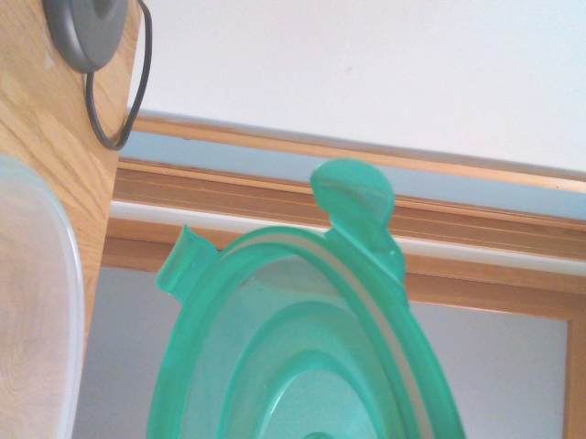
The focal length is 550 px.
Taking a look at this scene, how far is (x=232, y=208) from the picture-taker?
1.406 meters

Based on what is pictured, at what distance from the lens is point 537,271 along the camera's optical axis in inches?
60.25

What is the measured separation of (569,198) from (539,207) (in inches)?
3.60

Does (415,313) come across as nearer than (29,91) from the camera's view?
No

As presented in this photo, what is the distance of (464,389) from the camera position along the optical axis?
146.5 centimetres

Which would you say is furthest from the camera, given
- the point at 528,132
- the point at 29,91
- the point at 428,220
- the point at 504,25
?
the point at 428,220

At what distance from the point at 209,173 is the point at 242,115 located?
1.941 ft

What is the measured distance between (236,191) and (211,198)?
0.221 feet

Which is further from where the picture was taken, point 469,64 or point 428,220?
point 428,220

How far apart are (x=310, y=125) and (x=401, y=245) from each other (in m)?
0.747

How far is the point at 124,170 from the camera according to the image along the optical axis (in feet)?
4.565

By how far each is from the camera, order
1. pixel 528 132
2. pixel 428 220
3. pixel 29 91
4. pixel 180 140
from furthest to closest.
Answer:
1. pixel 428 220
2. pixel 180 140
3. pixel 528 132
4. pixel 29 91

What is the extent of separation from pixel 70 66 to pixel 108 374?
1155 millimetres

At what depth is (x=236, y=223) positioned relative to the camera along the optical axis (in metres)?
1.442

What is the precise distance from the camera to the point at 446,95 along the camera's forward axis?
68.7 centimetres

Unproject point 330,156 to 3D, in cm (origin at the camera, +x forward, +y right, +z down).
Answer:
(87.2, 5.8, -9.1)

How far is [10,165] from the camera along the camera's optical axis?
0.156 meters

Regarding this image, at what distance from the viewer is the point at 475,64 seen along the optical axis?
2.035 ft

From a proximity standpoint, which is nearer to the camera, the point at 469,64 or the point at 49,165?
the point at 49,165

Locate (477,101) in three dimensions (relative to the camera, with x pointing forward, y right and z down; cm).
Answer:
(69.6, 22.8, -14.2)

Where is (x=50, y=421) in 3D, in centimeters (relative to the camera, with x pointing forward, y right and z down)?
(22.9, -9.9, 8.5)

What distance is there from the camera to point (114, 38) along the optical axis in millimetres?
424

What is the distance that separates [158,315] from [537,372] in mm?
1004
